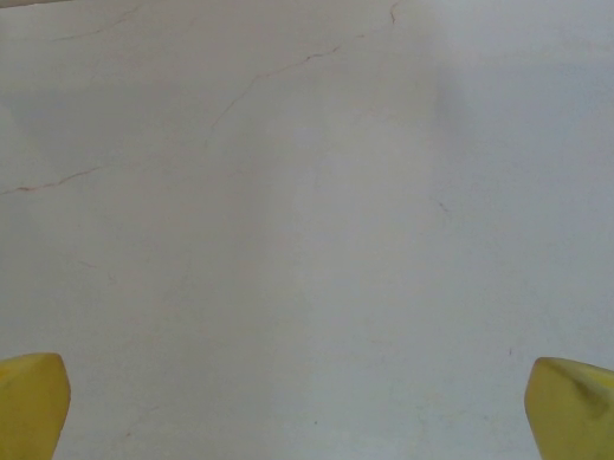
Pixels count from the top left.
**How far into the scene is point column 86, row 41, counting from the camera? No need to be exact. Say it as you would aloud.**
thirty-six centimetres

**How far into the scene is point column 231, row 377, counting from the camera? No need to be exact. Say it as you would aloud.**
eighteen centimetres

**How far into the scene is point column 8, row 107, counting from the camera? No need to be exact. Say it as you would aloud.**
thirty-one centimetres

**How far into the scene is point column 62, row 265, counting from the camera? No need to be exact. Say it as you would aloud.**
twenty-two centimetres

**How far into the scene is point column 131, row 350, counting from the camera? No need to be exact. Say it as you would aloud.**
nineteen centimetres

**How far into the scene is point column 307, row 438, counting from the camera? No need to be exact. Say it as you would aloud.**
sixteen centimetres

